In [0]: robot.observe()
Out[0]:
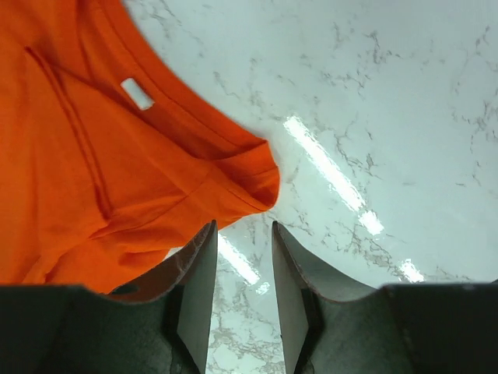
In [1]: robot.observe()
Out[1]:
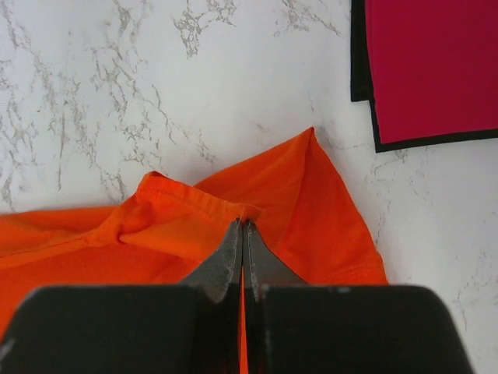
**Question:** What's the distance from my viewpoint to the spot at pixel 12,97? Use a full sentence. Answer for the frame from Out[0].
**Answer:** The picture puts the spot at pixel 12,97 at a depth of 9.9 inches.

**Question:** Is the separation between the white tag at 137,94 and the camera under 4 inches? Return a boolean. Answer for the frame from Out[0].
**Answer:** False

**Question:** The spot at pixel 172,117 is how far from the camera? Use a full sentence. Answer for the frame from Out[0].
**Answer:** The distance between the lens and the spot at pixel 172,117 is 9.7 inches.

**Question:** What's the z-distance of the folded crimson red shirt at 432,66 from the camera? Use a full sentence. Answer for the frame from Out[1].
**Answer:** Measured from the camera, the folded crimson red shirt at 432,66 is 8.9 inches away.

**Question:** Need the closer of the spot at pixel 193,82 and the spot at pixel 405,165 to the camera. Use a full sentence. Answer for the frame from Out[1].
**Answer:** For the spot at pixel 193,82 versus the spot at pixel 405,165, closer to the camera is the spot at pixel 405,165.

